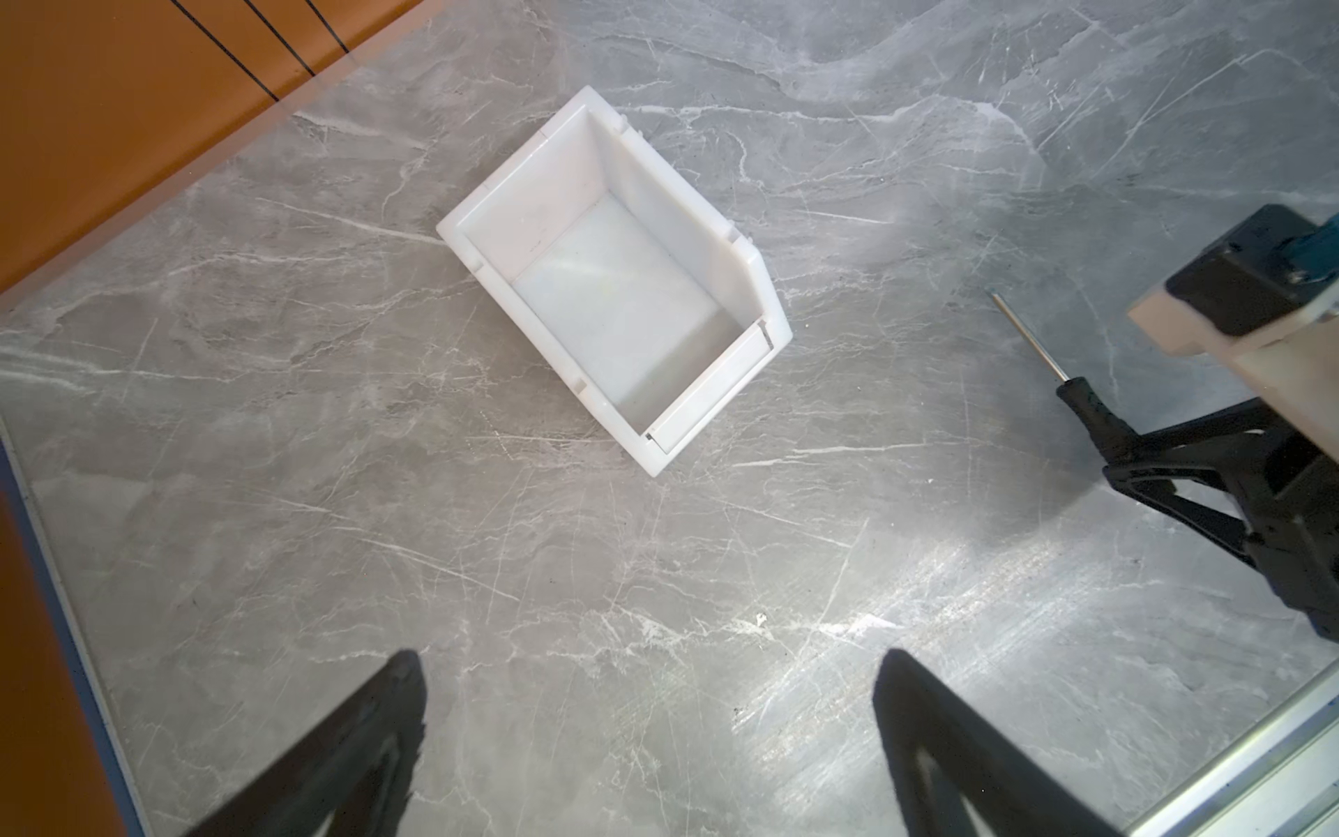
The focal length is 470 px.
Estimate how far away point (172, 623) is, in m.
0.329
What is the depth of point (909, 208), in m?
0.331
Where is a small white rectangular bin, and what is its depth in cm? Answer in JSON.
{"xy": [621, 271], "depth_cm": 33.9}
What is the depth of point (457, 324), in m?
0.346
